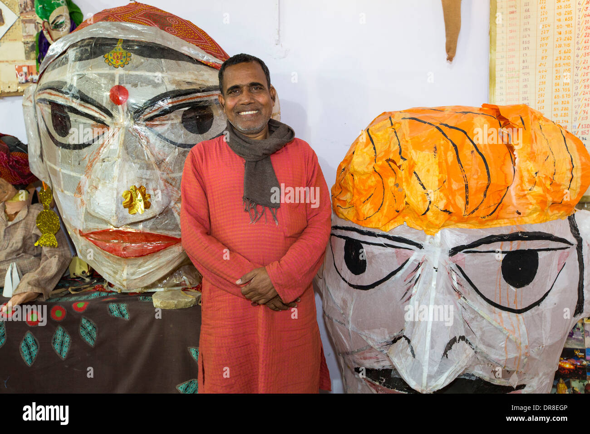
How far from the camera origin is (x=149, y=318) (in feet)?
6.52

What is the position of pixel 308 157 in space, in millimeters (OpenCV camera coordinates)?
(52, -225, 1740)

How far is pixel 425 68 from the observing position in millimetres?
2436

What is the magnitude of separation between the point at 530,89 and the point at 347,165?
1.14 metres

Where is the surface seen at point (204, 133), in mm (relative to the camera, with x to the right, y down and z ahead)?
(-394, -361, 2002)

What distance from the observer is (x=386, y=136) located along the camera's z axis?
1.66 m

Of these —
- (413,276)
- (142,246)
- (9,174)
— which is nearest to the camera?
(413,276)

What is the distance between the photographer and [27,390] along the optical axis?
2055mm

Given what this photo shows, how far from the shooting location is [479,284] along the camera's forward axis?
156cm

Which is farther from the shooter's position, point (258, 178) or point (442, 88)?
point (442, 88)

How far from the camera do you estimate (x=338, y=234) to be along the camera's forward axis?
186 centimetres

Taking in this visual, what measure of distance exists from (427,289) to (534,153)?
582mm

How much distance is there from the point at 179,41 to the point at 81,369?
1.50 metres

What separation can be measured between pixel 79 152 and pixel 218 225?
80 centimetres

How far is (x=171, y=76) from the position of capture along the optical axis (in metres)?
1.94

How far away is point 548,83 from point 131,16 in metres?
1.98

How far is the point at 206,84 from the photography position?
1.98m

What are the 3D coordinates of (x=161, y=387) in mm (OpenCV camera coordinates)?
(-577, 736, 1994)

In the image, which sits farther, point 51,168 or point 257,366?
point 51,168

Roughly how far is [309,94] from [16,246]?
1699 mm

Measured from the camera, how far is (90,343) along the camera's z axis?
2029mm

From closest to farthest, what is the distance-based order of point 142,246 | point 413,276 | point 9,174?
point 413,276, point 142,246, point 9,174

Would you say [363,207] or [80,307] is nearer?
[363,207]
